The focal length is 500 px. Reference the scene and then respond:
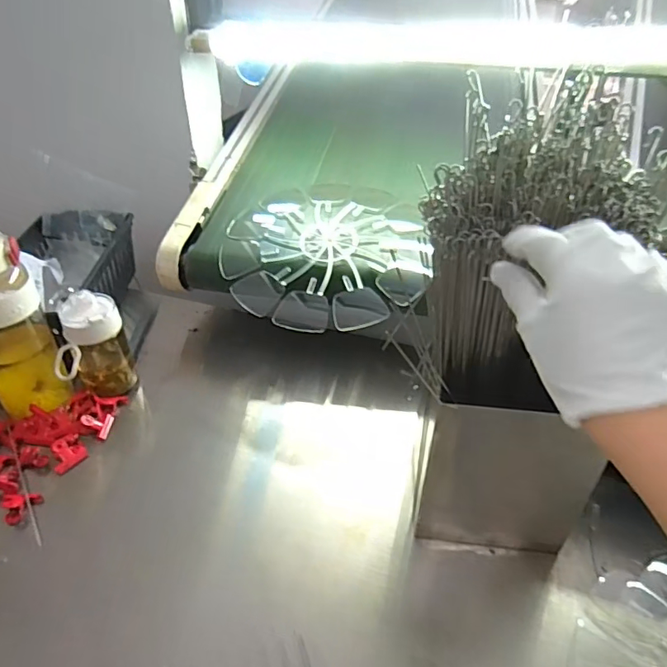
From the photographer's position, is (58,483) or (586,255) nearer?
(586,255)

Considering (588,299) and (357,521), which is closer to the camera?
(588,299)

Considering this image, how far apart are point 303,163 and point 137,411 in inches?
20.17

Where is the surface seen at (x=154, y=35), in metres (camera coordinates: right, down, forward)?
(-0.300, -0.499, 0.845)

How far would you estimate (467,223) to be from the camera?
0.392 m

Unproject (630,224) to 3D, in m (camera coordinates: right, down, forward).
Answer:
(0.226, -0.083, 0.384)

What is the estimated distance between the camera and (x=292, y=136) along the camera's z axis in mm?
955

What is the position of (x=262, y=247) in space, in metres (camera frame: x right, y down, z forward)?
(-0.106, -0.129, 0.755)

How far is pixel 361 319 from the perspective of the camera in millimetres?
671

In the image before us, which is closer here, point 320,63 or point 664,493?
point 664,493

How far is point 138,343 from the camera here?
3.130 ft

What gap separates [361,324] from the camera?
66.7 cm

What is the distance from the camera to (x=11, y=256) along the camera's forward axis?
0.573 metres

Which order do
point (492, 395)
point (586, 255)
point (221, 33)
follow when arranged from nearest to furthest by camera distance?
point (586, 255) < point (492, 395) < point (221, 33)

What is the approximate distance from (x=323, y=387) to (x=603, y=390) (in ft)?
2.186

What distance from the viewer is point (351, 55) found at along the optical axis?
37.83 inches

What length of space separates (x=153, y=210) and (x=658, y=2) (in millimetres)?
1597

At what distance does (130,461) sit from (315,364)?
1.128ft

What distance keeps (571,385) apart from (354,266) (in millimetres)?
473

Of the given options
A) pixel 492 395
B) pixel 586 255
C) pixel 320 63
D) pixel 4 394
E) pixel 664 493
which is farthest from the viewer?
pixel 320 63

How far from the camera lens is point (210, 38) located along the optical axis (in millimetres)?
838

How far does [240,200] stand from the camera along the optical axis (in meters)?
0.848

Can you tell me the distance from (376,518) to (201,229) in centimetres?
51.4
